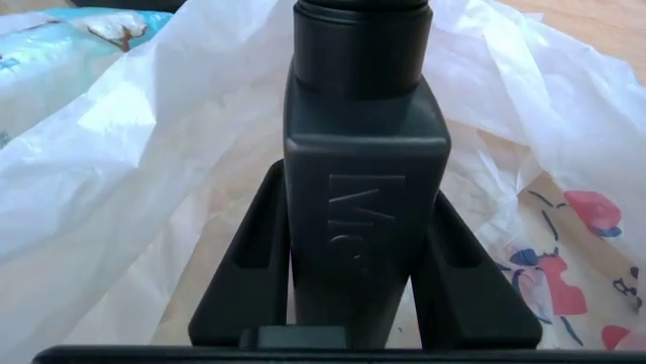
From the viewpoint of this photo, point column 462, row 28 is 172 mm away.
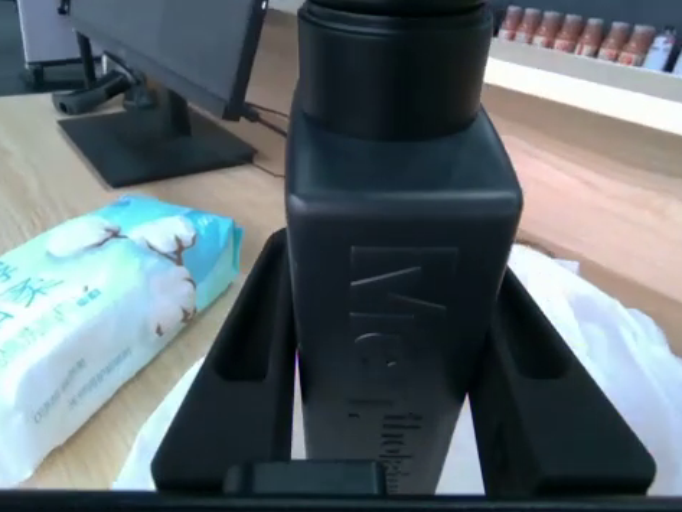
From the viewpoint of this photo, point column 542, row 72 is 386 mm away.
